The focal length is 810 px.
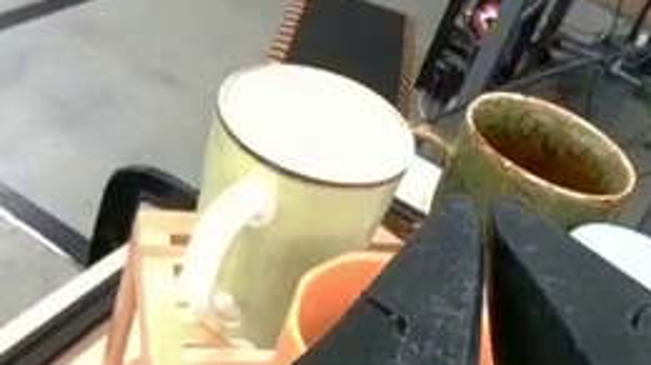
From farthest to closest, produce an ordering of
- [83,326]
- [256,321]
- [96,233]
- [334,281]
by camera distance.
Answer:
[96,233]
[83,326]
[256,321]
[334,281]

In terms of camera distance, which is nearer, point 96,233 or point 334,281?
point 334,281

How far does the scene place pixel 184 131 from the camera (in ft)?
7.743

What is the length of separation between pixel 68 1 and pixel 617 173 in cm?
260.9

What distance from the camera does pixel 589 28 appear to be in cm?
285.5

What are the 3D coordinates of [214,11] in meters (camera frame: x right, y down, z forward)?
(-0.408, -0.641, 3.018)

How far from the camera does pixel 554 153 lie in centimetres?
48.3

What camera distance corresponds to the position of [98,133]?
7.325 feet

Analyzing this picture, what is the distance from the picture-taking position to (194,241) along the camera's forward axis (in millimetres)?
388

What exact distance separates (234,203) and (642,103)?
109.69 inches

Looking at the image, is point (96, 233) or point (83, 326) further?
point (96, 233)

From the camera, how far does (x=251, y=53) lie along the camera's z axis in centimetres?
285.5

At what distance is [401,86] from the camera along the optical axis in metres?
2.915

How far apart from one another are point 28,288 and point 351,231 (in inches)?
59.25

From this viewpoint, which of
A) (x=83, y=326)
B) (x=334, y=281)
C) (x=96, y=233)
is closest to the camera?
(x=334, y=281)

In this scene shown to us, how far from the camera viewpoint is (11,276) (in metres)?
1.757

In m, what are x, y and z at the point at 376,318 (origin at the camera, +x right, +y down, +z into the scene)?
(0.005, 0.012, 0.071)

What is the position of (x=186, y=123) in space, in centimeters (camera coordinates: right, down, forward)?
(-39.5, -17.6, 239.4)

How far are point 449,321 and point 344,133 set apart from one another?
314 mm

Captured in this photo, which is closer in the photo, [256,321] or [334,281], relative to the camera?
[334,281]

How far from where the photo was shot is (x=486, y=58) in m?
2.123

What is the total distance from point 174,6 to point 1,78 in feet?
2.678

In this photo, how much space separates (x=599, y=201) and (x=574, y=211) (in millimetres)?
14
